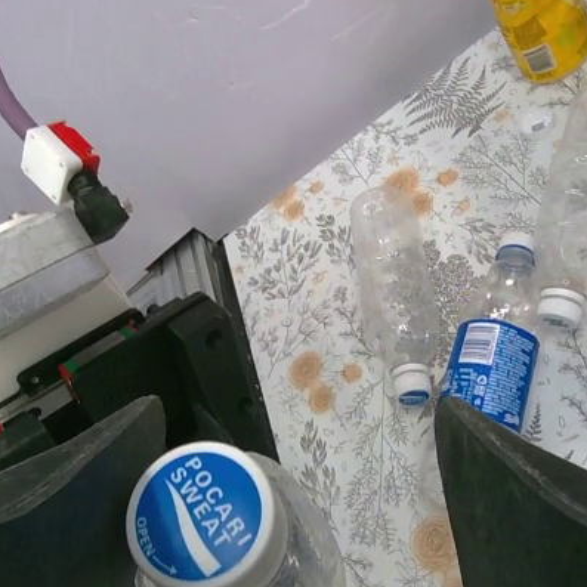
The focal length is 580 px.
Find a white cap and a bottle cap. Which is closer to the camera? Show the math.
White cap: pixel (562, 305), depth ≈ 41.3 cm
Bottle cap: pixel (207, 521), depth ≈ 10.6 cm
Comparison: 10.6 < 41.3
Closer to the camera: bottle cap
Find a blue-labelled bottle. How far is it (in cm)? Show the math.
Position in the image: (493, 358)
Opposite edges: (464, 319), (535, 335)
Size in the image = √((535 − 464)² + (335 − 319)²) = 73 px
Actual size ≈ 5.2 cm
Distance from the camera = focal length × actual size / size in the image = 580 × 5.2 / 73 = 41.3 cm
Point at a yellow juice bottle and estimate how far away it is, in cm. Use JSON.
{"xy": [538, 6], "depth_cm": 49.6}
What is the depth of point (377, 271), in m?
0.53
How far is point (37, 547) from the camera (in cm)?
8.1
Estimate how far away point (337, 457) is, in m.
0.52
